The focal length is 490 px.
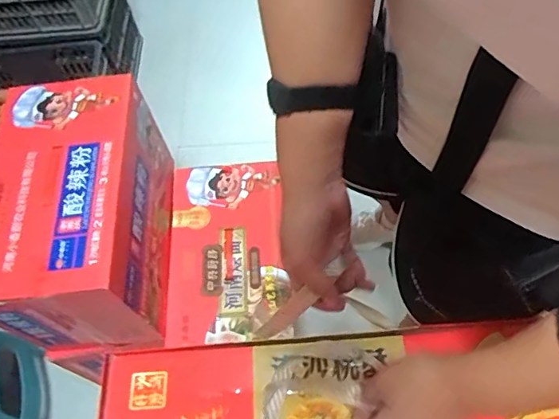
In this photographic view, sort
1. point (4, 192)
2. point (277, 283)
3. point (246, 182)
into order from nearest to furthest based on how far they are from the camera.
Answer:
point (4, 192) → point (277, 283) → point (246, 182)

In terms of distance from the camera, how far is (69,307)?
0.729 m

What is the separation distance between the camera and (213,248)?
3.240 feet

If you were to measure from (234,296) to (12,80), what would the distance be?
98.4 cm

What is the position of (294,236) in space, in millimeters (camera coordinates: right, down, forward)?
(14, 24, 434)

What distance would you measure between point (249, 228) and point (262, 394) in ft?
1.712

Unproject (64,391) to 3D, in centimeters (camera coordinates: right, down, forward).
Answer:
(-49.4, 42.0, 115.6)

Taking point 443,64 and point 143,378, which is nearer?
point 443,64

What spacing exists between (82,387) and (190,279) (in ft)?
1.514

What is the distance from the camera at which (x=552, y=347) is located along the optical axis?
12.33 inches

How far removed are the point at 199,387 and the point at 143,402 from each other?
0.060m

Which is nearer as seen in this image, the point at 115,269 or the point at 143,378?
the point at 143,378

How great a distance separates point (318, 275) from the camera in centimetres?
44.4

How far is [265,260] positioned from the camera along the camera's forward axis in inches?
38.36

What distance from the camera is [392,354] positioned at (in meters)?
0.521

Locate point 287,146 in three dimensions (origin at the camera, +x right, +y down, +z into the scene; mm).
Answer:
(7, -54, 417)

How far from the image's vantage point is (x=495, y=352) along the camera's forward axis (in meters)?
0.346

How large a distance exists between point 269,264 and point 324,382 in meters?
0.462

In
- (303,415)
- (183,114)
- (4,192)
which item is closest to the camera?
(303,415)

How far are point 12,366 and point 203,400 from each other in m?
0.888

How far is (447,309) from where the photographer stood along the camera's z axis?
25.22 inches

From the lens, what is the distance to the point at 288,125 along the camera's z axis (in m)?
0.408

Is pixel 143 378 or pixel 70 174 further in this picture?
pixel 70 174
